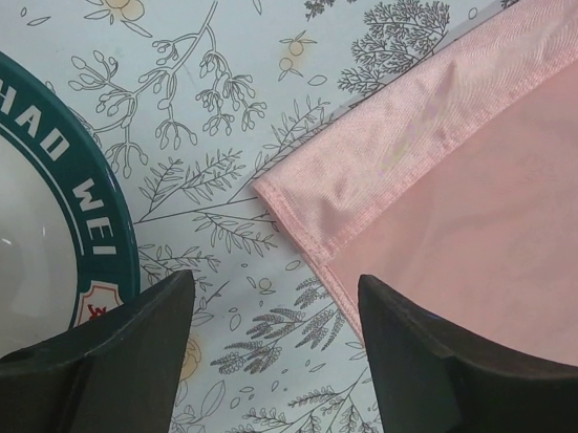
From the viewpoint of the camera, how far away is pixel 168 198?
0.611 ft

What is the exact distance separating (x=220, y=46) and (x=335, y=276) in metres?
0.122

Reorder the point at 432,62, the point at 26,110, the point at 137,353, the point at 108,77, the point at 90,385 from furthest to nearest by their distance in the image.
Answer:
the point at 432,62 > the point at 108,77 > the point at 26,110 > the point at 137,353 > the point at 90,385

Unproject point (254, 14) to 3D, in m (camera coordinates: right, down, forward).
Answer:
(-0.016, -0.091, 0.189)

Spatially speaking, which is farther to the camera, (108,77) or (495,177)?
(495,177)

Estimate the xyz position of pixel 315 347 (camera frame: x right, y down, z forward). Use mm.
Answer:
(13, 68, 210)

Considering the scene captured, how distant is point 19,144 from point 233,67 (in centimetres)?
9.5

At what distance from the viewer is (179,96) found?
0.603 feet

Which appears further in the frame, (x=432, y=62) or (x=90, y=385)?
(x=432, y=62)

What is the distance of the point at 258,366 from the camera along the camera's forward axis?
0.203 meters

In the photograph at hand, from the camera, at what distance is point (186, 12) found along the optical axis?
18.2cm

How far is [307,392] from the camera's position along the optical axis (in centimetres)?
21.1

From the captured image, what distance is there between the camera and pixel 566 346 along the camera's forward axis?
249 millimetres

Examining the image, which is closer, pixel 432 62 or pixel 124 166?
pixel 124 166

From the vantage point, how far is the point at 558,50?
0.229 m

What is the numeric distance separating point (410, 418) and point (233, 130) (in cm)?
14.2

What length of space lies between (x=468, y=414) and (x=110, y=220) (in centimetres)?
14.2

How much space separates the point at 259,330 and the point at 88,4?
164 millimetres

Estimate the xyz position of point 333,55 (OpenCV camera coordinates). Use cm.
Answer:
(2.1, -7.7, 19.9)

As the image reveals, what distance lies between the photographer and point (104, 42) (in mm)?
175

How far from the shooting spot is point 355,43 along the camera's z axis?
20.1 cm

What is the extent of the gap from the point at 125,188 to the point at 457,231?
0.171m

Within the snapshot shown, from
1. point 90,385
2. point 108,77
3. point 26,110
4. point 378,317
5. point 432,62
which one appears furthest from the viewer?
point 432,62
